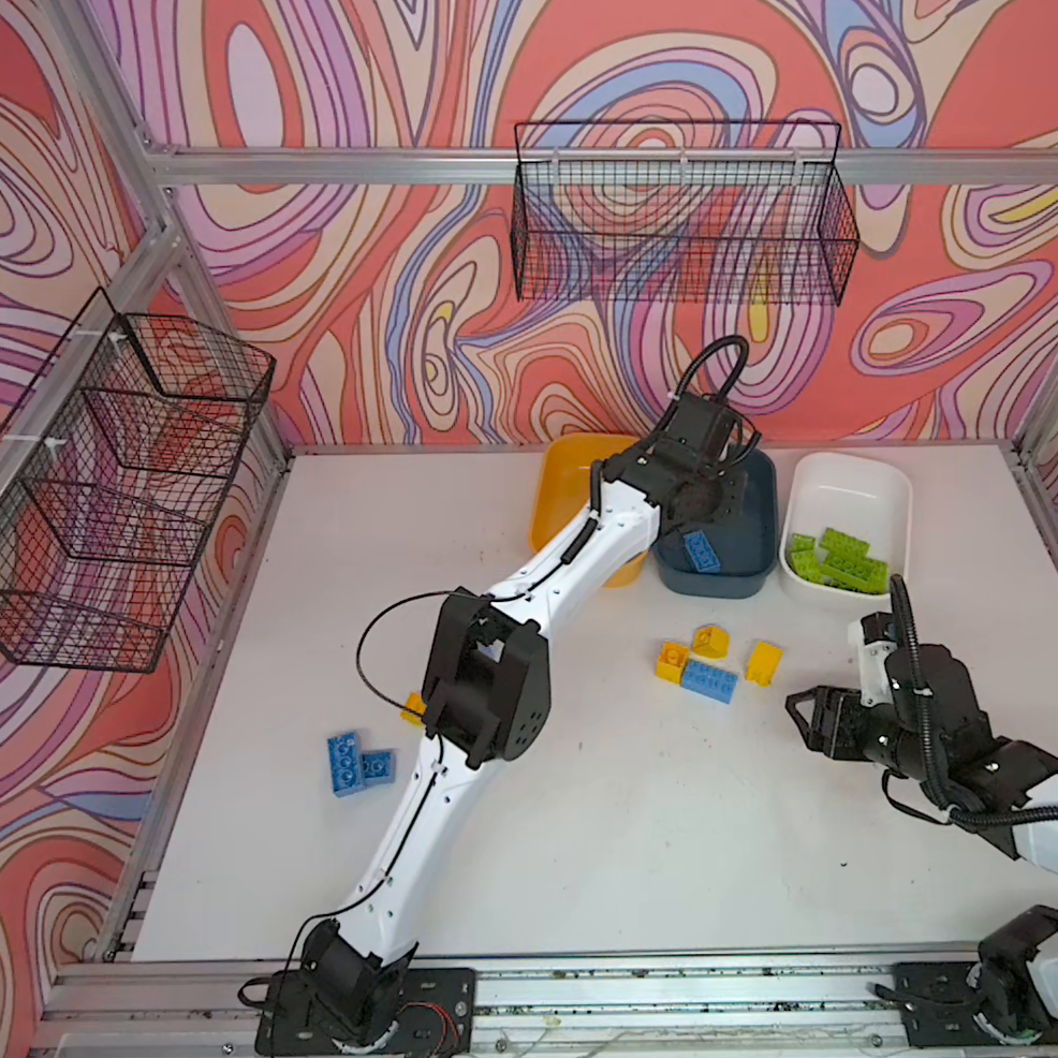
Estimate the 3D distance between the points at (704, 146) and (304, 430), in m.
0.751
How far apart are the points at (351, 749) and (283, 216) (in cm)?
66.1
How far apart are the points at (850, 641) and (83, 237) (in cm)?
91.5
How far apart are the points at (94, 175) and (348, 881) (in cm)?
79.0
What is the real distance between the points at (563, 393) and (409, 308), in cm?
25.9
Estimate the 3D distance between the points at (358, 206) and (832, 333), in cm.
66.8
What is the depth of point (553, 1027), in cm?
73.9
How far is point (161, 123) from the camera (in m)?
0.899
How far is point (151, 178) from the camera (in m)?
0.917
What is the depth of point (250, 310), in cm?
108.3
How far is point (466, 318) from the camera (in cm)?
111.5
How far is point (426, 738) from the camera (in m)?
0.647
